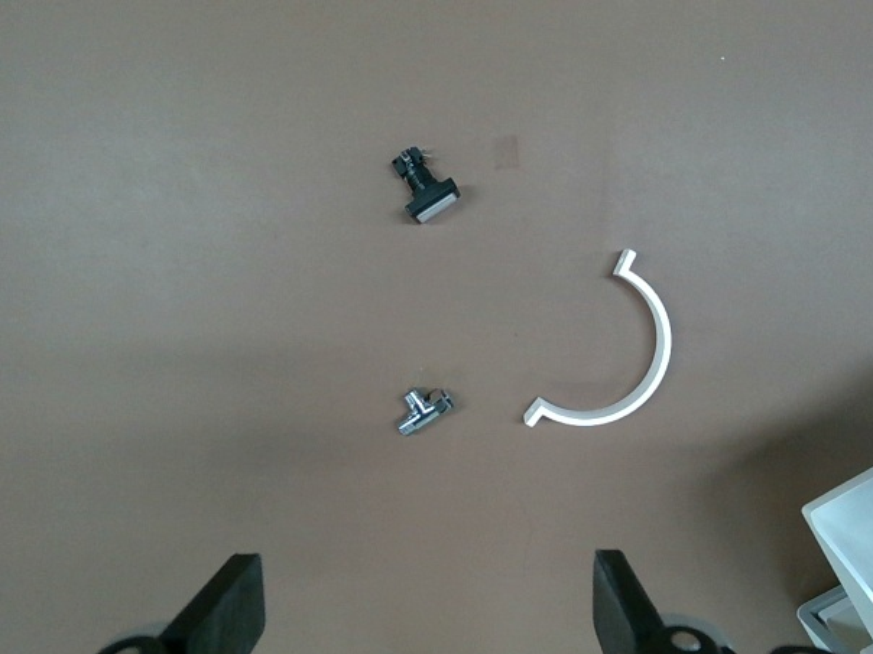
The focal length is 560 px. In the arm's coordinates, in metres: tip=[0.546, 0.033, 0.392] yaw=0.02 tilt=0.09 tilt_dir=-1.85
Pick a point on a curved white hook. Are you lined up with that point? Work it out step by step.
Curved white hook: pixel (633, 400)
Where the gripper would land: (467, 345)
Error right in the image ~ 0.163 m
Error up in the image ~ -0.055 m
Image right, in the arm's axes = (cos(yaw), sin(yaw)) = (cos(0.02), sin(0.02)) = (1.000, 0.020)
Image up, in the arm's axes = (-sin(yaw), cos(yaw)) = (-0.020, 1.000)
Move = error right * image right + error up * image up = 0.163 * (1.000, 0.020) + (-0.055) * (-0.020, 1.000) = (0.164, -0.052) m
New position = tip + move = (0.546, 0.033) + (0.164, -0.052) = (0.710, -0.019) m
Distance to move = sqrt(0.164**2 + (-0.052)**2) = 0.172 m
Lined up (within 0.02 m)? 0.172 >= 0.02, so no
